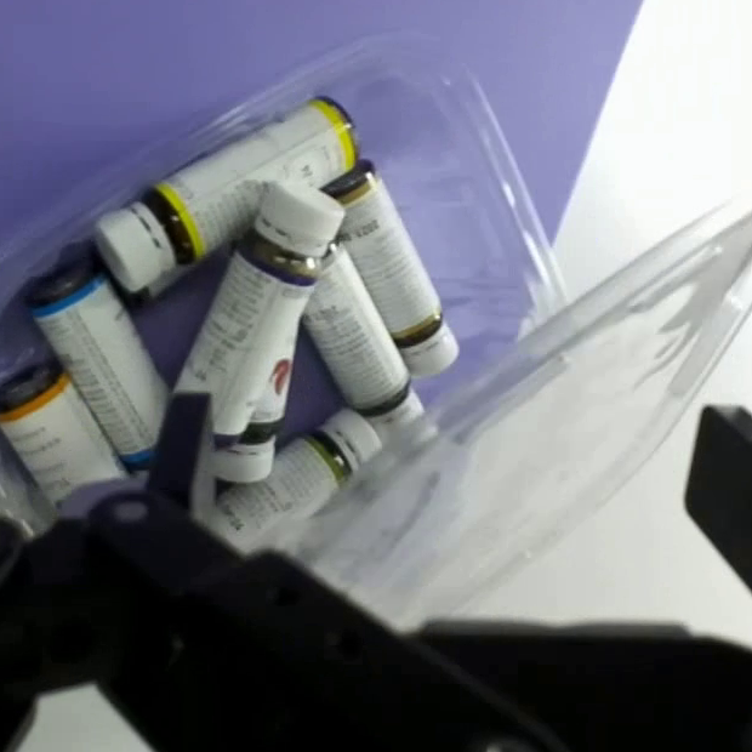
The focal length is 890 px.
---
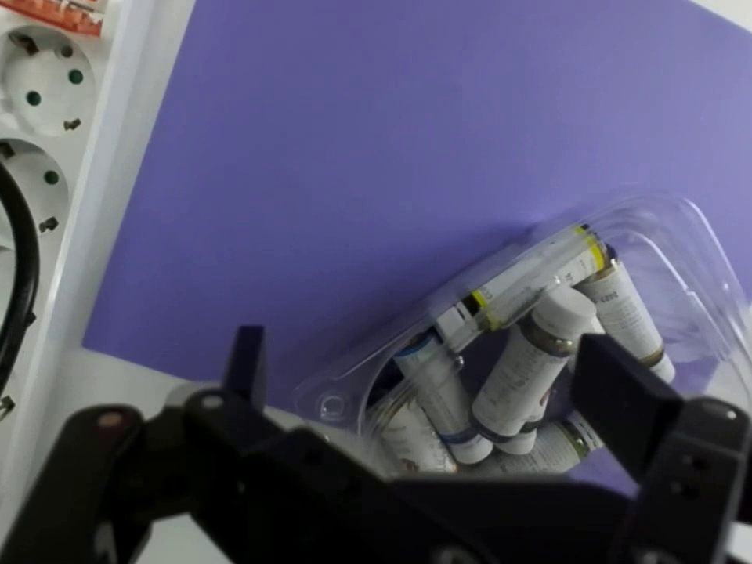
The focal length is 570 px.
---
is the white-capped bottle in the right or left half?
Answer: right
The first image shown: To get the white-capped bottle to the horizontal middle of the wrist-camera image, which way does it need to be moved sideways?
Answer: right
